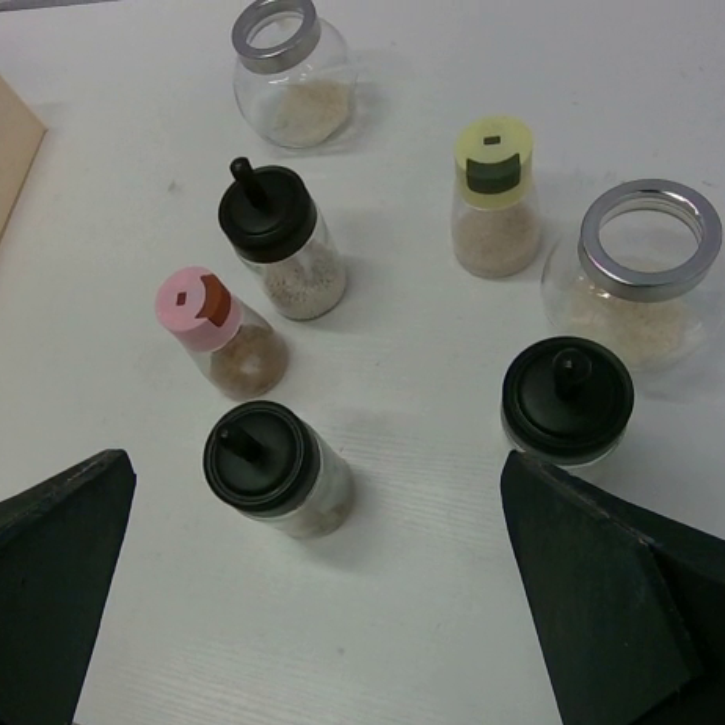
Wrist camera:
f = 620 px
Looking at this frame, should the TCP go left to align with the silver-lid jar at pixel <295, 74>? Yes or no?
yes
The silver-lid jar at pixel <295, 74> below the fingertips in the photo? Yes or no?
no
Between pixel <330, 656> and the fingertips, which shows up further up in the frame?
the fingertips
